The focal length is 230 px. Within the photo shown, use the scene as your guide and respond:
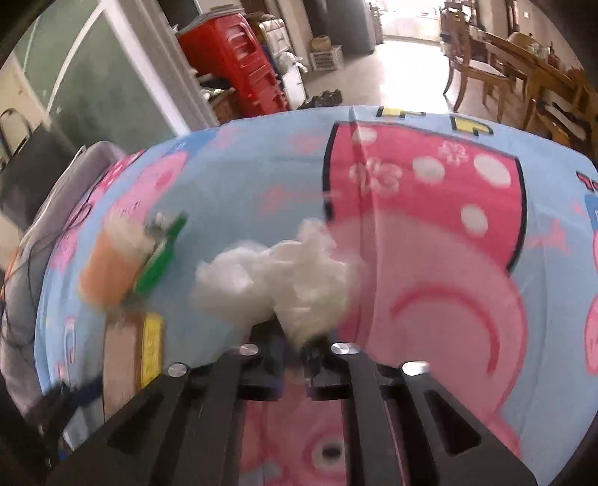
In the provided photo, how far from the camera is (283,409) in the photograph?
112 mm

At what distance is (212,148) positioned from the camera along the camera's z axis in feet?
0.917

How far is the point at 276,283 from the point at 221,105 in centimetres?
102.0

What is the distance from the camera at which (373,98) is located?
5.086 ft

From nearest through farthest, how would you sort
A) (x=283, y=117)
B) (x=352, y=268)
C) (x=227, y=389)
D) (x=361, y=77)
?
(x=227, y=389)
(x=352, y=268)
(x=283, y=117)
(x=361, y=77)

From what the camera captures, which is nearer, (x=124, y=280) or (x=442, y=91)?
(x=124, y=280)

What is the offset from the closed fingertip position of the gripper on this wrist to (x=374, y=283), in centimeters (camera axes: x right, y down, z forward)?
(4.9, -1.7, 0.6)

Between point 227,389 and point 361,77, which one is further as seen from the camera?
point 361,77

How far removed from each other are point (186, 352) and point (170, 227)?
0.110 metres

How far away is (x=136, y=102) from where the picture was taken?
0.309 m

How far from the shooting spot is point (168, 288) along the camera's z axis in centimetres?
17.8

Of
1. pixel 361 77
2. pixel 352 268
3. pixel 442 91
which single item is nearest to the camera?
pixel 352 268

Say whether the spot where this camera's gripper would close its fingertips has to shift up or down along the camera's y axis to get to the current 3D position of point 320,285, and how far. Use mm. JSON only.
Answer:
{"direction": "up", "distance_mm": 21}

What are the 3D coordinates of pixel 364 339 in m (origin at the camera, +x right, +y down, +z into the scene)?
(0.041, 0.051, 0.120)

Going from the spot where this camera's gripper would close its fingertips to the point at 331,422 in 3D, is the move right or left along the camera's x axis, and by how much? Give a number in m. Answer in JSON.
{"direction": "right", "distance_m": 0.021}

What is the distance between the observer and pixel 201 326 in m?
0.152

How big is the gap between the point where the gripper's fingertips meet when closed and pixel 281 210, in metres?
0.090

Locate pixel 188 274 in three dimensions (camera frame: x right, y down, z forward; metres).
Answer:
(-0.088, 0.019, 0.179)

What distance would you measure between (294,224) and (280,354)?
0.354 feet

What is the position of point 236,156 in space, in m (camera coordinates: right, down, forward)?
(-0.066, -0.110, 0.247)

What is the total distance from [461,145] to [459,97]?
1.944m

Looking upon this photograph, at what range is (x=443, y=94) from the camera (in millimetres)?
1438

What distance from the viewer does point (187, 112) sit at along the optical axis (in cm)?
32.7

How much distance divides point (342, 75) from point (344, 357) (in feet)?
9.210

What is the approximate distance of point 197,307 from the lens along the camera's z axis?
0.527 feet

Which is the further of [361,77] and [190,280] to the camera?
[361,77]

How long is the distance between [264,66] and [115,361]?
1.368 metres
